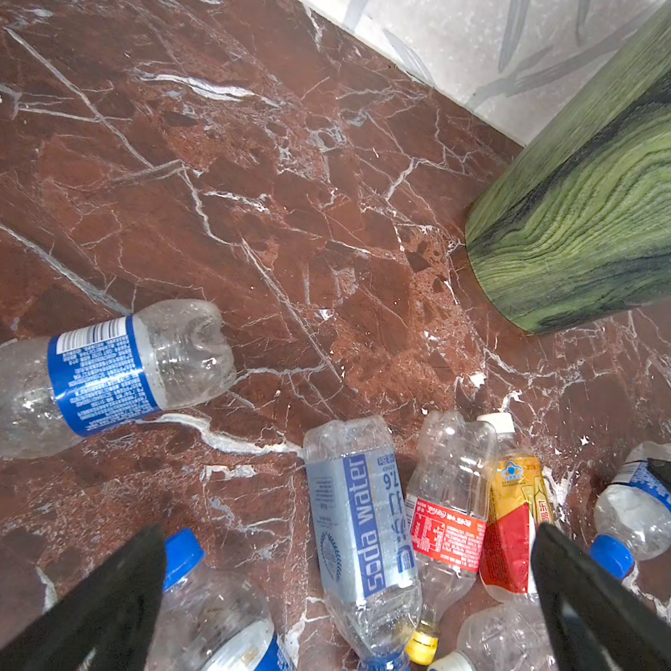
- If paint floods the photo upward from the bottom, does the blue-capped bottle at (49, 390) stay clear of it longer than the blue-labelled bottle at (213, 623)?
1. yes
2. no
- 1
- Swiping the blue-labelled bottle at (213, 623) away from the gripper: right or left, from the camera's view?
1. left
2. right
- 1
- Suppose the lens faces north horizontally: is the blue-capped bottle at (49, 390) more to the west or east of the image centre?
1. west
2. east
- 1
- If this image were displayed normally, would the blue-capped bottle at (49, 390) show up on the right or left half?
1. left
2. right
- 1
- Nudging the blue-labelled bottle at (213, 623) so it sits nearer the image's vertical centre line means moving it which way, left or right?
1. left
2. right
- 2
